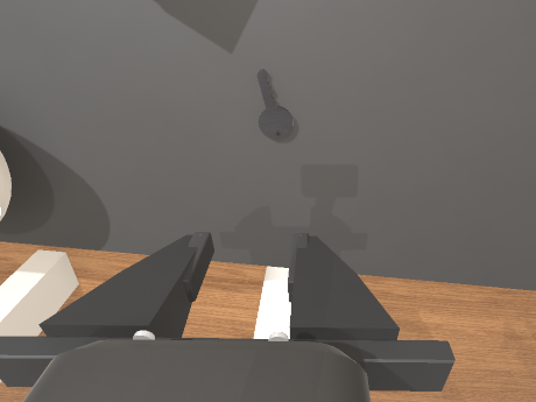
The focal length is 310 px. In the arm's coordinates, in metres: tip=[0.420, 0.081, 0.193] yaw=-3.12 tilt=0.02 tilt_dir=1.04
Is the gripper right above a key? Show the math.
Key: at (273, 112)
Going straight down, the gripper lands at: (281, 127)
Error right in the picture ~ -0.006 m
Error up in the picture ~ 0.012 m
Picture right, in the arm's axes = (cos(yaw), sin(yaw)) = (cos(-3.12), sin(-3.12)) = (-1.000, -0.022)
Picture up, in the arm's axes = (-sin(yaw), cos(yaw)) = (0.022, -1.000)
Move = error right * picture right + error up * picture up = -0.006 * (-1.000, -0.022) + 0.012 * (0.022, -1.000) = (0.006, -0.012) m
Target = tip + move = (0.420, 0.081) + (0.006, -0.012) = (0.426, 0.069) m
Length of the move = sqrt(0.006**2 + (-0.012)**2) = 0.013 m
Lined up (within 0.02 m)? 0.013 < 0.02, so yes
